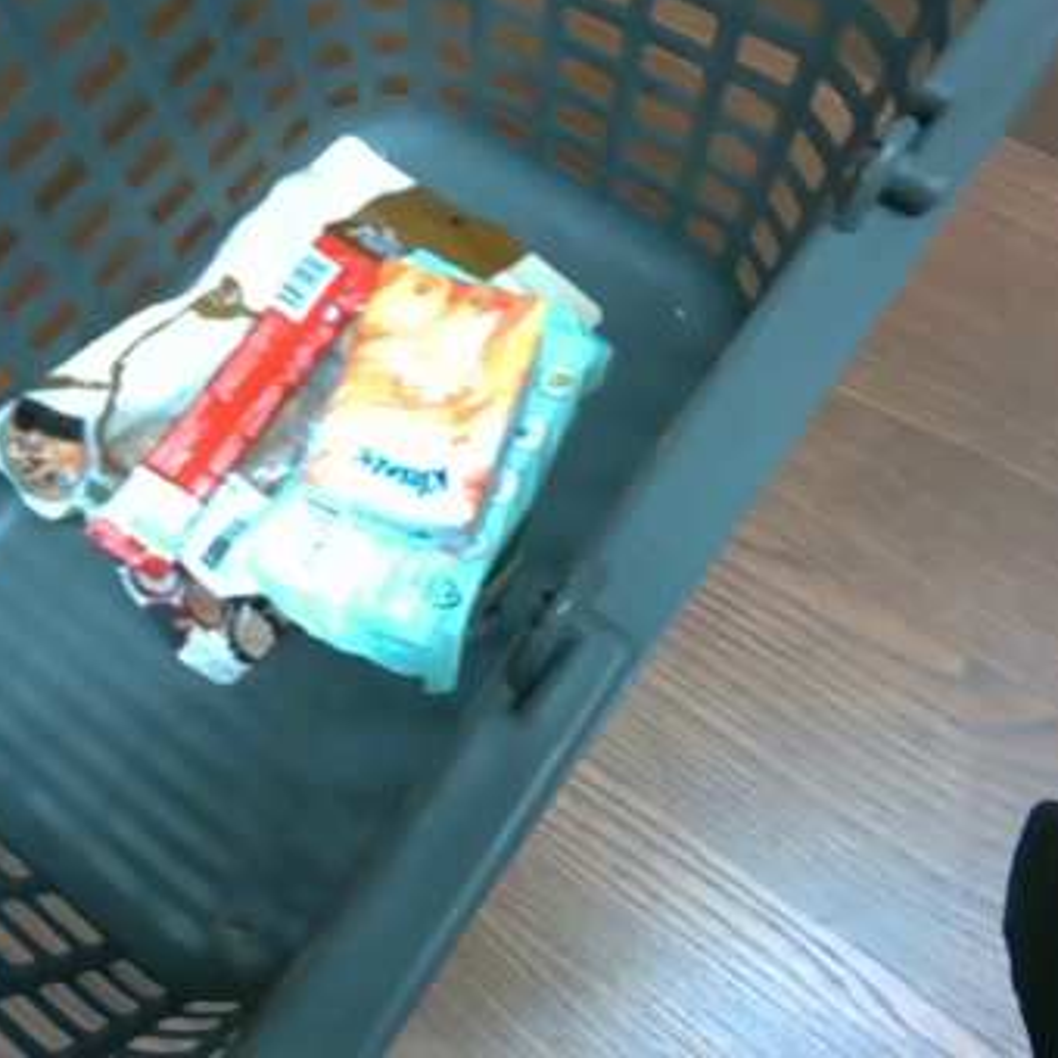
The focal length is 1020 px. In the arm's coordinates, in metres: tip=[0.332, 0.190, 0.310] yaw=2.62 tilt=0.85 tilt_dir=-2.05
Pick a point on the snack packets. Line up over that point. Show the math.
Snack packets: pixel (350, 434)
Where the gripper would land: (463, 875)
Error right in the picture ≈ -0.037 m
Error up in the picture ≈ 0.122 m
Picture right, in the arm's axes = (cos(yaw), sin(yaw)) = (cos(2.62), sin(2.62)) = (-0.867, 0.498)
Picture up, in the arm's axes = (-sin(yaw), cos(yaw)) = (-0.498, -0.867)
Move = error right × picture right + error up × picture up = -0.037 × (-0.867, 0.498) + 0.122 × (-0.498, -0.867) = (-0.029, -0.124) m
Target = tip + move = (0.332, 0.190) + (-0.029, -0.124) = (0.303, 0.066) m
Distance to move = √((-0.029)² + (-0.124)²) = 0.127 m
Lined up before moving (within 0.02 m)? 0.127 ≥ 0.02, so no
